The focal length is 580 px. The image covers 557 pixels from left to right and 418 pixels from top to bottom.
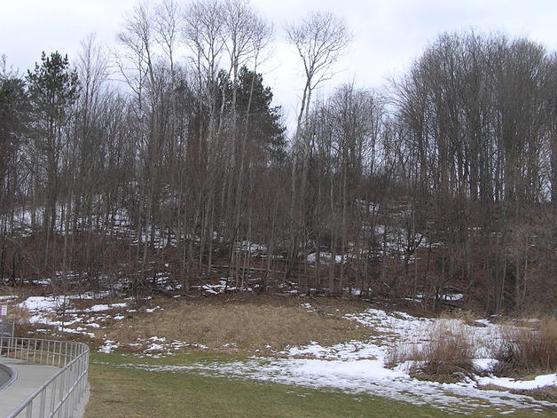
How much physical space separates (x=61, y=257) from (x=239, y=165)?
46.5ft

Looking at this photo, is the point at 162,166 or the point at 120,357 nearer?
the point at 120,357

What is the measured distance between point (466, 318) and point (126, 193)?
3021 cm

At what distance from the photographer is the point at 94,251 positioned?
38.0 m

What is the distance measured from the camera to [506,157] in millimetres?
41972

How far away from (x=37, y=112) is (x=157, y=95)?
907 cm

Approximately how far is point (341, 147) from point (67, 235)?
20.7 meters

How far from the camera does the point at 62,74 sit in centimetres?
4460

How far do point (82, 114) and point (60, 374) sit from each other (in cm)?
3622

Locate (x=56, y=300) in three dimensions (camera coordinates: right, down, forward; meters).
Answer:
(-13.20, 5.43, 33.99)

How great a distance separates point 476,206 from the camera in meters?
44.0

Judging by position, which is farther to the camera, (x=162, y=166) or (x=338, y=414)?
(x=162, y=166)

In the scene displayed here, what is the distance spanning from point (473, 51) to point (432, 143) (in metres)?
8.02

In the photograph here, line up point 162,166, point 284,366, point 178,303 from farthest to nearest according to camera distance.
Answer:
point 162,166
point 178,303
point 284,366

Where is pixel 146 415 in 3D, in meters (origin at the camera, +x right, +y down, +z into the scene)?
(-2.56, 4.01, 11.13)

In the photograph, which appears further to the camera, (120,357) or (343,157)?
(343,157)

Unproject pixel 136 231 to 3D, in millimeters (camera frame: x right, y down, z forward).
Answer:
(-11694, 1821, 47292)

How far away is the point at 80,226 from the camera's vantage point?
4293 cm

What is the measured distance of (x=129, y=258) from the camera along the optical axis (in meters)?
37.0

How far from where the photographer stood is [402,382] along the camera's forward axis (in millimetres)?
18245

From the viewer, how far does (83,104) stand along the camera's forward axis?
137 ft

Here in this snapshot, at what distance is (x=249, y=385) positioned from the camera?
666 inches

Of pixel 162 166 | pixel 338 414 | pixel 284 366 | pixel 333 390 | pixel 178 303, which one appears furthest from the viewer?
pixel 162 166
